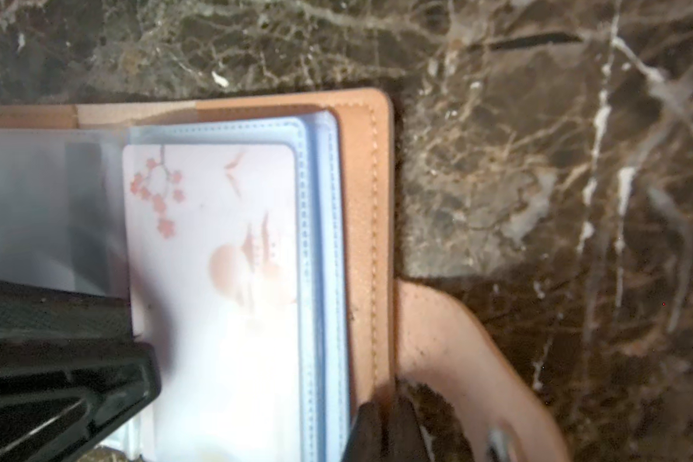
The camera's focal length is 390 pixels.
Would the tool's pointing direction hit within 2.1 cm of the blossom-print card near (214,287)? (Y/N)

N

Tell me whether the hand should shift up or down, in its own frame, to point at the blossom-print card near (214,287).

up

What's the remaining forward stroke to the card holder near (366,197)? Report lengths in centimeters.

1.8 cm

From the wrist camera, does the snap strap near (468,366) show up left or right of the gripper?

right

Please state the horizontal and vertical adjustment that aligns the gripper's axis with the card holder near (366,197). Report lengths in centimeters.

left by 0.2 cm, up by 4.7 cm

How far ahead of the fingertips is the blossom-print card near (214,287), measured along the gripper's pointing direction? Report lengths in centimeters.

1.8 cm

